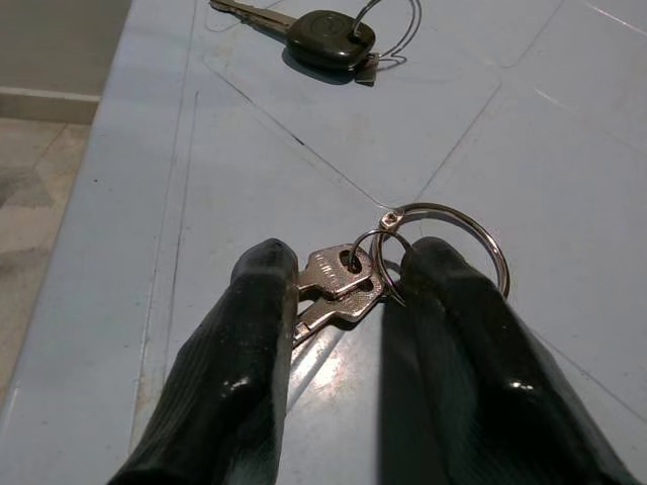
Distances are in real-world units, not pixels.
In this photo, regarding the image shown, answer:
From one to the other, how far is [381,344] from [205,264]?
5.1 cm

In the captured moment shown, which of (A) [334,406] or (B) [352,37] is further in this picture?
(B) [352,37]

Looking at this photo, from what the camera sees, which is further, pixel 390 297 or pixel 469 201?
pixel 469 201

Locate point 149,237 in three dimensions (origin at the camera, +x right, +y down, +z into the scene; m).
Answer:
(-0.048, 0.000, 0.112)

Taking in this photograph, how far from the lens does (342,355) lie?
0.335 feet

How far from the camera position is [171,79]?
0.492ft

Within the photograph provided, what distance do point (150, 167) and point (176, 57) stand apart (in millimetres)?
58

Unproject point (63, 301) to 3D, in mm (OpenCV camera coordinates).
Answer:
(-63, 15, 99)

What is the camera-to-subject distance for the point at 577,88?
187 millimetres

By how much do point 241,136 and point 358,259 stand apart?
0.060 meters

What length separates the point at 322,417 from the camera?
0.290 ft

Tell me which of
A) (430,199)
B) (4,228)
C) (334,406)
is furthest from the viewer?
(4,228)

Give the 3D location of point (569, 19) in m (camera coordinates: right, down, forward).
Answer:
(0.135, -0.120, 0.223)

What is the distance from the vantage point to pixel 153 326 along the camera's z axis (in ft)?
0.323

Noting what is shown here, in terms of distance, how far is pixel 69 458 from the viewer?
81 millimetres

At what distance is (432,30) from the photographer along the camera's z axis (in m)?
0.194

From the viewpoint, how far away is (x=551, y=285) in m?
0.121

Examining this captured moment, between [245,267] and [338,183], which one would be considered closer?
[245,267]

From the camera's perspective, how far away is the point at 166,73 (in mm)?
152

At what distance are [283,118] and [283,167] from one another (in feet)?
0.079

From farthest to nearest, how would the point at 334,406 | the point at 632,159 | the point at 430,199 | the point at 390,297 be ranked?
the point at 632,159 → the point at 430,199 → the point at 390,297 → the point at 334,406

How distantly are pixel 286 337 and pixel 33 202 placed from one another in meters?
1.091

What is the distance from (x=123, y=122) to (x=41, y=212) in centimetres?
98.6
